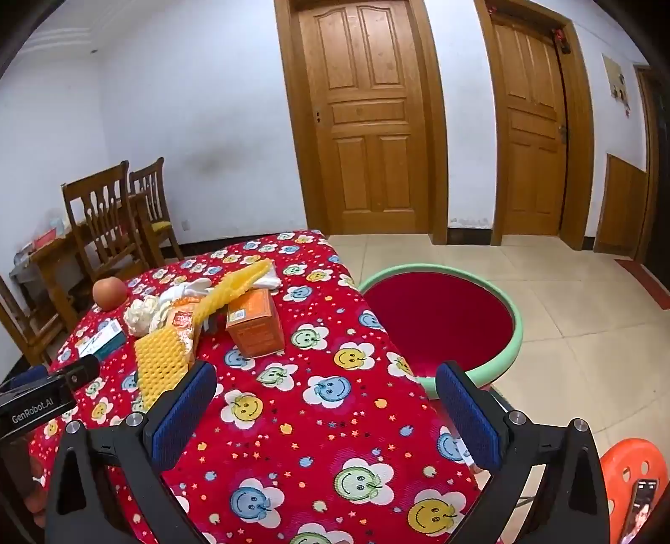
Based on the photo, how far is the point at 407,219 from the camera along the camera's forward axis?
189.0 cm

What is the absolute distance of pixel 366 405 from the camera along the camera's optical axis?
0.583 ft

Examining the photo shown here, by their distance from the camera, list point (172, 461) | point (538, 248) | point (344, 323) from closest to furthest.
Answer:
point (172, 461) < point (344, 323) < point (538, 248)

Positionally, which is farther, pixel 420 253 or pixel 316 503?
pixel 420 253

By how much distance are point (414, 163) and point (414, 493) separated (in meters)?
1.892

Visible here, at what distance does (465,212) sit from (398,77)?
104.6 centimetres

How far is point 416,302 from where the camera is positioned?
43.1 centimetres

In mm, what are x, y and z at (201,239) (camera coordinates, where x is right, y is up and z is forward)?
(-1145, 297, 2035)

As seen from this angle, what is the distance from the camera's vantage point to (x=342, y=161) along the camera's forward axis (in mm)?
1772

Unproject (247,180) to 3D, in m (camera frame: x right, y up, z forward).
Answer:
(-0.624, 0.666, 1.735)

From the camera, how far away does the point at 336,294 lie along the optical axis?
0.321m

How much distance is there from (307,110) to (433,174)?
955mm

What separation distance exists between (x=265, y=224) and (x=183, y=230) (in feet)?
2.702

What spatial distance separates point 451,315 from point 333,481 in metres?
0.356

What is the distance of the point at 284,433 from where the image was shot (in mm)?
163

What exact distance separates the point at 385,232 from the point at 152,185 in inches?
70.83

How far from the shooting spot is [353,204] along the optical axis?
191.9 cm

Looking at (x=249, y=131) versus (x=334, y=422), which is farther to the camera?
(x=249, y=131)

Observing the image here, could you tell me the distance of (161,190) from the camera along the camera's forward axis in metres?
1.469

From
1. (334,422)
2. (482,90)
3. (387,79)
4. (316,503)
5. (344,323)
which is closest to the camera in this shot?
(316,503)

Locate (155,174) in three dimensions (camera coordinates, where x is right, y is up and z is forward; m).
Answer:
(-1.279, 0.722, 1.456)

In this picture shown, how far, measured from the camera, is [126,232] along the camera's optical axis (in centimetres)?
103.0

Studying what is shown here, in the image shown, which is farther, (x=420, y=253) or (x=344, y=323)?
(x=420, y=253)
